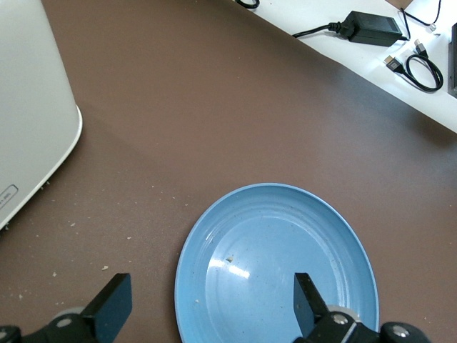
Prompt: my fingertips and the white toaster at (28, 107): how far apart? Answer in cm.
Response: 15.4 cm.

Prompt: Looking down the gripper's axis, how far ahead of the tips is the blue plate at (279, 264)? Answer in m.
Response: 0.108 m.

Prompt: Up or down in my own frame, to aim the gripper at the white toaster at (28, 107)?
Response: Up.

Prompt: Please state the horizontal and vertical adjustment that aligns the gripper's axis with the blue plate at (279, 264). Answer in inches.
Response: Right by 2.3 in; down by 1.5 in.

